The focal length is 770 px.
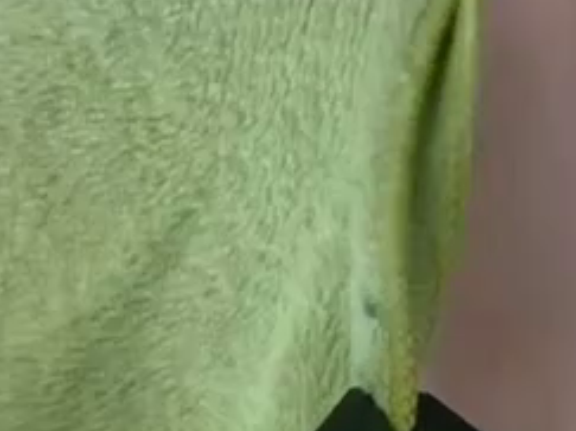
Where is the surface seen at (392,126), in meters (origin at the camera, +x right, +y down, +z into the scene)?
(0.021, -0.017, 0.152)

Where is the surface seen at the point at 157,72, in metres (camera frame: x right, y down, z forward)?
(-0.027, -0.029, 0.164)

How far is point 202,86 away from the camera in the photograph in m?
0.163

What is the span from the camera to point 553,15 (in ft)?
0.621

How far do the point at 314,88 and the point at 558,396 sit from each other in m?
0.086

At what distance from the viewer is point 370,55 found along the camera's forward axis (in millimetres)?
160

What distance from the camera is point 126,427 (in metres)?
0.146

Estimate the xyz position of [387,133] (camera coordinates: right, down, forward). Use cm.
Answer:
(2.0, -1.6, 15.2)

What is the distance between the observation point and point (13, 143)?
159mm

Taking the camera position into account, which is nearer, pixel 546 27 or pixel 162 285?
pixel 162 285

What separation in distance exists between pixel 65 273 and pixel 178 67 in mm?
49

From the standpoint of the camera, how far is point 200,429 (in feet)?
0.477

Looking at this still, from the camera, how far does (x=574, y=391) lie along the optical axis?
16.7cm

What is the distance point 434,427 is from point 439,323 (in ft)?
0.259

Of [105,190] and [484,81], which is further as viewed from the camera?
[484,81]

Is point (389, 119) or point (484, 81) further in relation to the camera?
point (484, 81)

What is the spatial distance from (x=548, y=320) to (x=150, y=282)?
0.290 ft

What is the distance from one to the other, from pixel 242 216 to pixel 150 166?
0.022m

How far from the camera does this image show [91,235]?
15.5 centimetres

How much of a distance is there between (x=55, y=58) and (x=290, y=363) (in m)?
0.079

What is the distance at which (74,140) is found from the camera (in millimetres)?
160
